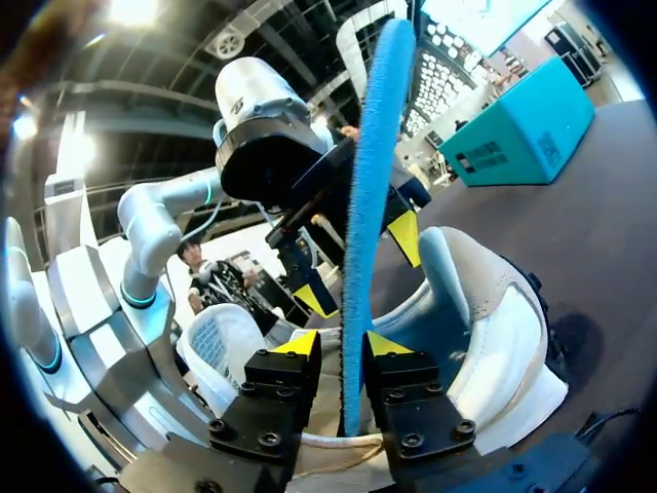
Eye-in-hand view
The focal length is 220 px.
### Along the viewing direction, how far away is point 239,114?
The camera is 17.7cm from point 239,114.

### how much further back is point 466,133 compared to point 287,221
It's 12.3cm deeper.

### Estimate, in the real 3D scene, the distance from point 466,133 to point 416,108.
Somewhere around 704.2cm.

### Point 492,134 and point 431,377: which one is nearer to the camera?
Should be point 431,377.

